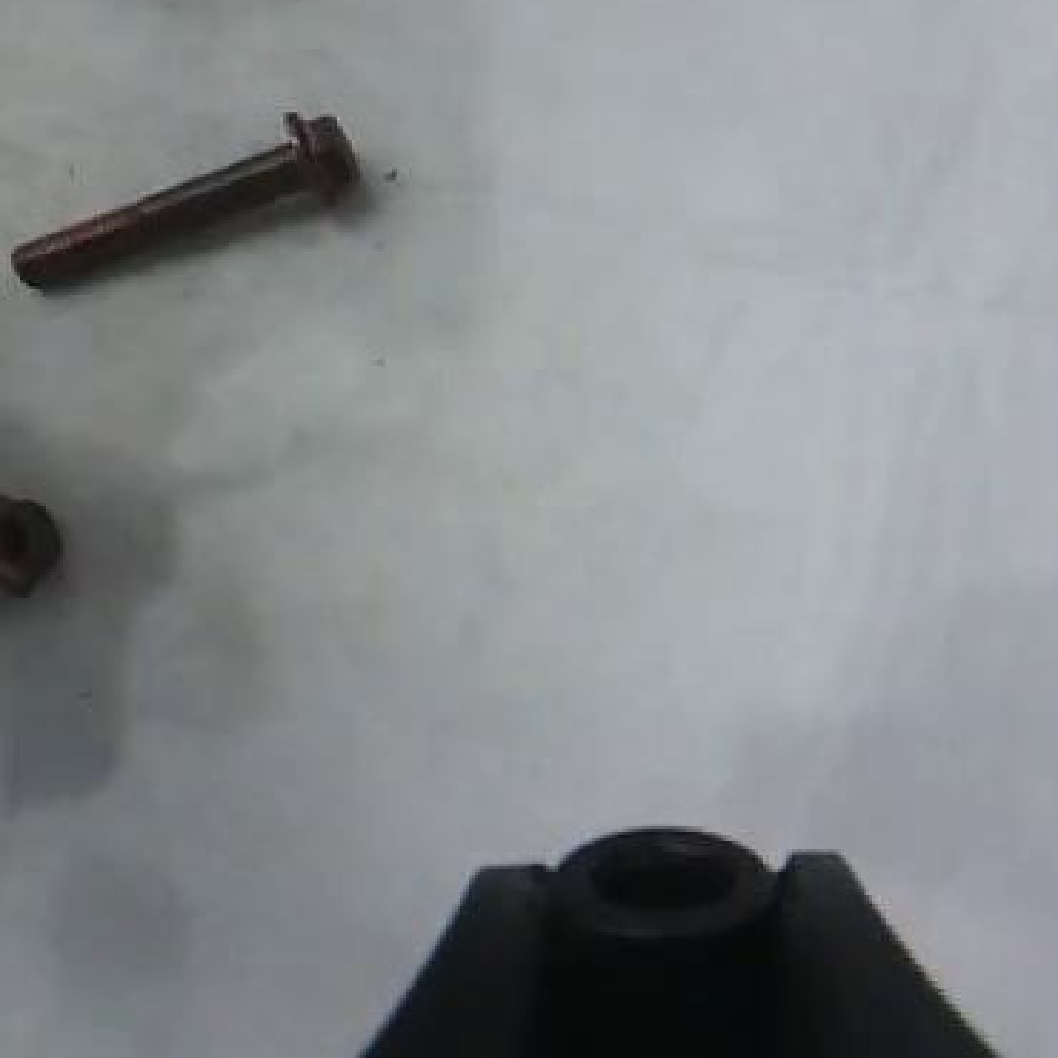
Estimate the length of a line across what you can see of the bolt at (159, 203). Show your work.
Actual span ≈ 7.4 cm
Endpoints: (17, 247), (348, 146)
Span in the image = √((348 − 17)² + (247 − 146)²) = 346 px
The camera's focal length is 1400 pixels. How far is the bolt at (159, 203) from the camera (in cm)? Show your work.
Distance = focal length × actual span / span in the image = 1400 × 7.4 / 346 = 29.9 cm
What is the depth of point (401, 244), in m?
0.309
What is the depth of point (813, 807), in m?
0.281
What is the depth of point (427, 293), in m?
0.306
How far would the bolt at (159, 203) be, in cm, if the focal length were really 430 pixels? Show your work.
Distance = focal length × actual span / span in the image = 430 × 7.4 / 346 = 9.2 cm
